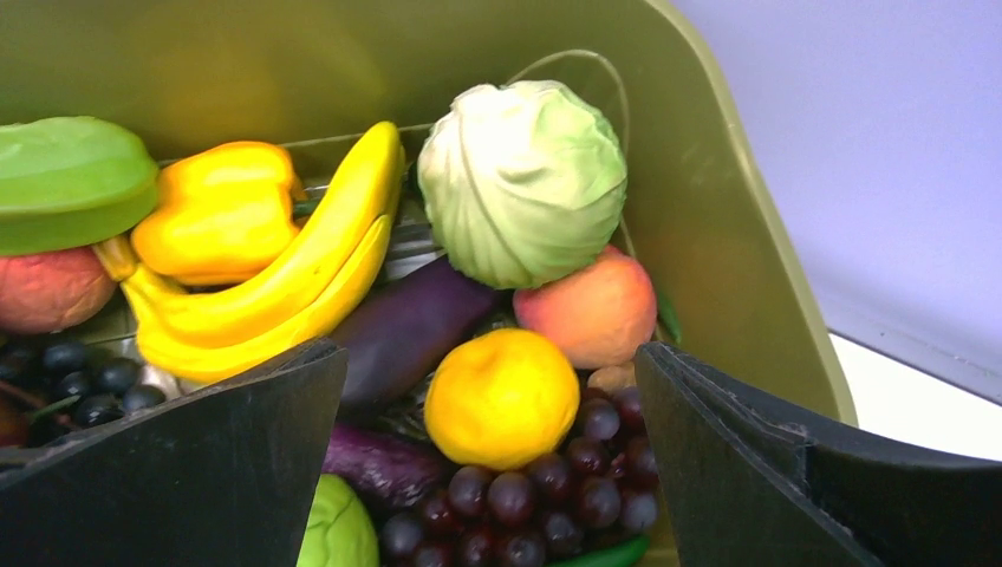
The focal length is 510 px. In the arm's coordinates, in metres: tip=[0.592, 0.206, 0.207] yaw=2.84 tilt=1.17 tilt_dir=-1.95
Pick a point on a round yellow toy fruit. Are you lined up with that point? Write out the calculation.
Round yellow toy fruit: pixel (501, 396)
Spot straight below the gripper: (456, 377)
Gap right in the picture ≈ 0.018 m
Gap up in the picture ≈ -0.009 m
Picture right, in the arm's axes = (cos(yaw), sin(yaw)) = (cos(2.84), sin(2.84)) = (-0.955, 0.297)
Picture up, in the arm's axes = (-sin(yaw), cos(yaw)) = (-0.297, -0.955)
Move = gap right * picture right + gap up * picture up = 0.018 * (-0.955, 0.297) + (-0.009) * (-0.297, -0.955) = (-0.015, 0.014) m
Goal = tip + move = (0.592, 0.206) + (-0.015, 0.014) = (0.577, 0.220) m
Distance to move = sqrt((-0.015)^2 + 0.014^2) = 0.021 m
Lined up (within 0.02 m)? 0.021 >= 0.02, so no
